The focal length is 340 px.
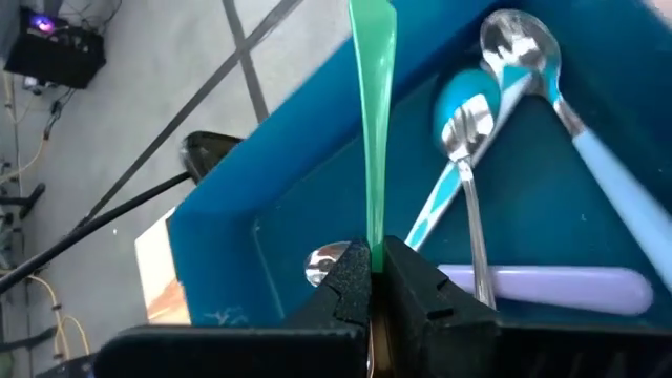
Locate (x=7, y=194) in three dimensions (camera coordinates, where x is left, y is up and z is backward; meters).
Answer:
(3.347, -0.023, -3.406)

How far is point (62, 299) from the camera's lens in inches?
112.83

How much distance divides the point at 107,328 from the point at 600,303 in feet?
9.529

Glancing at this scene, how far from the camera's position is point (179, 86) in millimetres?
1931

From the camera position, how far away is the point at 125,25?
2368 mm

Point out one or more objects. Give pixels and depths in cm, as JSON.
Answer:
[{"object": "lilac handle", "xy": [546, 286], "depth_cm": 15.4}, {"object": "blue bin", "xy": [306, 180], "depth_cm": 24.5}, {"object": "thin green utensil handle", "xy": [373, 125], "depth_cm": 10.9}]

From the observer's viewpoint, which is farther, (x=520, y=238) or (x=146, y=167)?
(x=146, y=167)

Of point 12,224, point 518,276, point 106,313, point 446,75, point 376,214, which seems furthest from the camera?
point 12,224

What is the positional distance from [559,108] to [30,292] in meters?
4.309

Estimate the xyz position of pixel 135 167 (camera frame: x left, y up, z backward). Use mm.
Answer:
(1314, 162, -2186)

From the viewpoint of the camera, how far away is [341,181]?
0.750ft

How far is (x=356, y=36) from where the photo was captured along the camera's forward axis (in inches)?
4.62

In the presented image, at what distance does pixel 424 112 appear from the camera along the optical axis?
7.72 inches

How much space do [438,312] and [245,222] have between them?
0.726 ft

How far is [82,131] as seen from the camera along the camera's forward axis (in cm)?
271.5

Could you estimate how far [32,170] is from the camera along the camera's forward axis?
3.367 m

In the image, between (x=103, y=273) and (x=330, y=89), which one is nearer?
(x=330, y=89)

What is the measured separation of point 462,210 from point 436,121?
0.051 m
